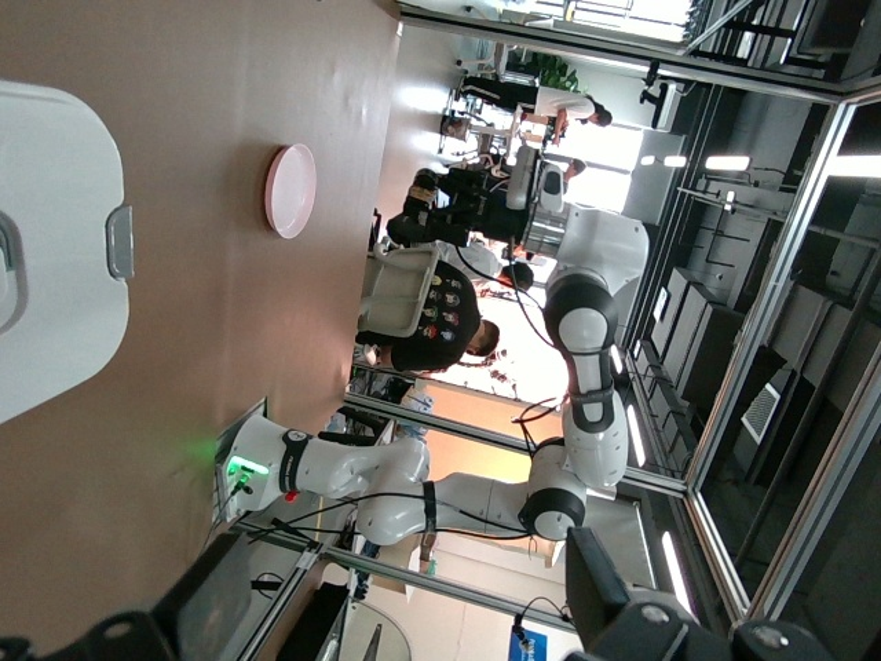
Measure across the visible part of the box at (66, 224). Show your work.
Physical size ≈ 23.4 cm
Opposite edges: (66, 92), (66, 390)
Apparent size = 390 - 92 = 298 px
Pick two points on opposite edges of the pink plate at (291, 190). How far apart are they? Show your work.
Physical size ≈ 18.4 cm
Opposite edges: (290, 146), (290, 238)
Apparent size = 238 - 146 = 92 px
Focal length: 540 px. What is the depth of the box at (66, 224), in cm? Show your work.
Distance = focal length × physical size / apparent size = 540 × 23.4 / 298 = 42.4 cm
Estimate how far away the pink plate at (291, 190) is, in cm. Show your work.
Distance = focal length × physical size / apparent size = 540 × 18.4 / 92 = 108.0 cm
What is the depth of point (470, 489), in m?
1.00
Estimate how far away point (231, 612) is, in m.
0.14
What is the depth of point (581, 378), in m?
0.77
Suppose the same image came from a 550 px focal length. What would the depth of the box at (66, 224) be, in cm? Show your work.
Distance = focal length × physical size / apparent size = 550 × 23.4 / 298 = 43.2 cm
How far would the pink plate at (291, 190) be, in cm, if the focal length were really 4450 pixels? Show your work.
Distance = focal length × physical size / apparent size = 4450 × 18.4 / 92 = 890.0 cm
